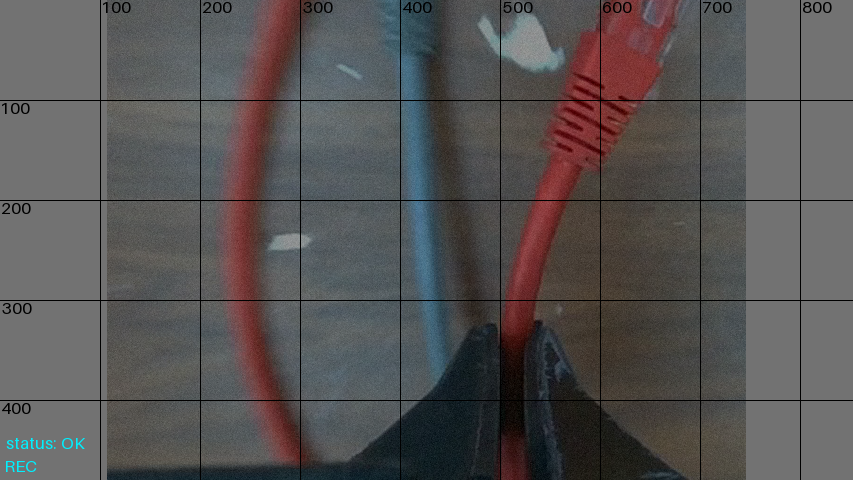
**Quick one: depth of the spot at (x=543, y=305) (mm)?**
Around 186 millimeters.

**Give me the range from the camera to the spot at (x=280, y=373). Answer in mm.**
Around 207 millimeters.

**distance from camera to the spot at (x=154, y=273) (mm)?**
Around 210 millimeters.

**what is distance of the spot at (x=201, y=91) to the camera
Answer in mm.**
Around 197 millimeters.

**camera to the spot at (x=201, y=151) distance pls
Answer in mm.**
Around 200 millimeters.

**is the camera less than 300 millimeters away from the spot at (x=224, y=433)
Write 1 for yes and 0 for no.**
1

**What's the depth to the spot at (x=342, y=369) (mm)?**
Around 202 millimeters.

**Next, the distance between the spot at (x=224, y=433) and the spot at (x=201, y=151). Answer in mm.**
Around 79 millimeters.

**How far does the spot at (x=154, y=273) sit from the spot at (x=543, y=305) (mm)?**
Around 106 millimeters.

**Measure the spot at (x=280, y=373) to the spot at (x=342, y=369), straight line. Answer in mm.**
Around 18 millimeters.

